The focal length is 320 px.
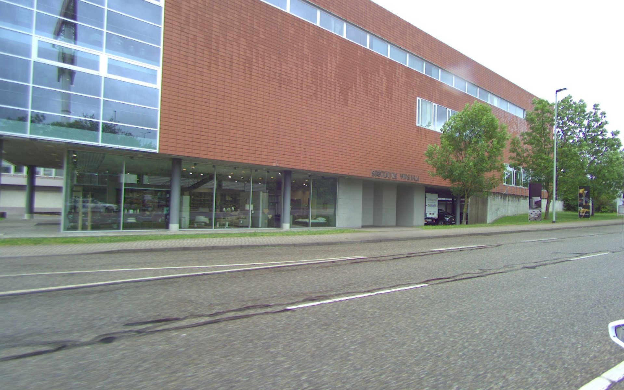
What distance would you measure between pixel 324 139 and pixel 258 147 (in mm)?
5340

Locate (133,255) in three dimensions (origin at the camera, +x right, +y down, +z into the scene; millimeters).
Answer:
(-5246, 1634, 9279)

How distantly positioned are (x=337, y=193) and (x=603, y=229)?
673 inches

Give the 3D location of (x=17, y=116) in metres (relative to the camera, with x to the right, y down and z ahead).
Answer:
(-12.89, -3.39, 13.89)

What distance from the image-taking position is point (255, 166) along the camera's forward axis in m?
22.1

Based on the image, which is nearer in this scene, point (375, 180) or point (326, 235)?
point (326, 235)

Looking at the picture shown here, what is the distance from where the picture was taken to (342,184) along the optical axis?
87.6 feet

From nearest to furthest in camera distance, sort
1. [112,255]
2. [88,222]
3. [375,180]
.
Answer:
[112,255] → [88,222] → [375,180]

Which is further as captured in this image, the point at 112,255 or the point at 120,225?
the point at 120,225

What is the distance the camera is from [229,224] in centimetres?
2409

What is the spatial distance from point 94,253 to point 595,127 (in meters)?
35.7

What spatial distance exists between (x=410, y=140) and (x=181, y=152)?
19809 mm

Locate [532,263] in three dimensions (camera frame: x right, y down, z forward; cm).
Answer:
(557, 161, 816)

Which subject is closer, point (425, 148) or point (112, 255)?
point (112, 255)

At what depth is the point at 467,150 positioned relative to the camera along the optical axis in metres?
21.6

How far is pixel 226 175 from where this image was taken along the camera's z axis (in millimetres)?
31596

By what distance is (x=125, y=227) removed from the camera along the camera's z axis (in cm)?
1746

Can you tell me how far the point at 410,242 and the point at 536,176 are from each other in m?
24.1

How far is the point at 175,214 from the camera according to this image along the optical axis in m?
18.2

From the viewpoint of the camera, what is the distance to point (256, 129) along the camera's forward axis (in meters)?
19.8

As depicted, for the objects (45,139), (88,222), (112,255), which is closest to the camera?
(112,255)

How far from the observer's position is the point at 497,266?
25.3 feet

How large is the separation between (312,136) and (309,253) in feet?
45.5
